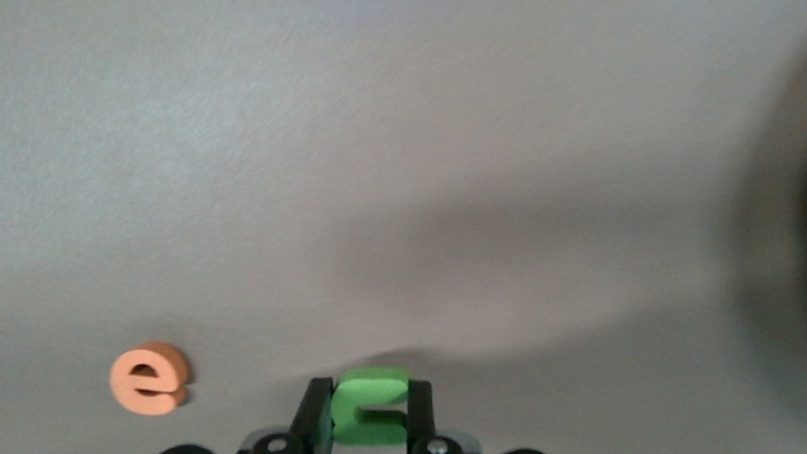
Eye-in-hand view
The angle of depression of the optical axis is 82°.
